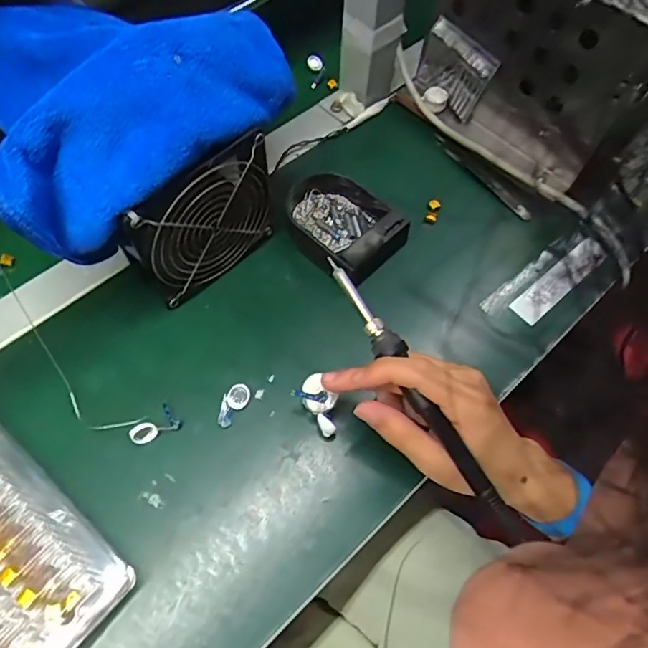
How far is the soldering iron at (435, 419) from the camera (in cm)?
32.6
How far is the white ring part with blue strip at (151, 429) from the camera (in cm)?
37.7
